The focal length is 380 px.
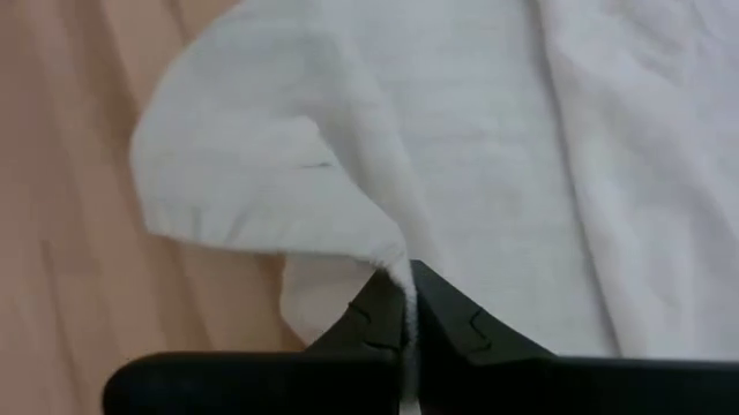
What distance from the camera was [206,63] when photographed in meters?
0.230

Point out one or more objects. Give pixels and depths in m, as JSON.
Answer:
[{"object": "towel", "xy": [403, 273], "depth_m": 0.092}]

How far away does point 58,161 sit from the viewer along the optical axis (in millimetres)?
235

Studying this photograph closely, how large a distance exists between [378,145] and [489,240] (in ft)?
0.305

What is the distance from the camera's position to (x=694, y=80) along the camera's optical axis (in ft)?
0.908

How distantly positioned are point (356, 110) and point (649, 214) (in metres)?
0.209

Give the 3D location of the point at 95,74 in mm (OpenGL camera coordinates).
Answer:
(-186, 91, -250)

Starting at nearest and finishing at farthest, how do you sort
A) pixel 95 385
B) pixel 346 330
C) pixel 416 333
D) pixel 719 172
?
pixel 346 330, pixel 416 333, pixel 95 385, pixel 719 172

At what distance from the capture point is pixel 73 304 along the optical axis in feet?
0.710

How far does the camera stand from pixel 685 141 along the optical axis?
26.4cm

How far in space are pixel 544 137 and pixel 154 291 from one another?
10.65 inches

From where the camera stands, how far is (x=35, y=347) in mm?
210

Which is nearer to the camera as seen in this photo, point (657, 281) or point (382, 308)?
point (382, 308)

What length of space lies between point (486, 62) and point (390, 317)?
249mm

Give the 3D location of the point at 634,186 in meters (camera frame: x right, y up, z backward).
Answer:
(0.181, 0.016, -0.254)

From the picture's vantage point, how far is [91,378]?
0.682ft

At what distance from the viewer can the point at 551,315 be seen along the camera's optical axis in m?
0.229

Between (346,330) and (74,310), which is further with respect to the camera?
(74,310)
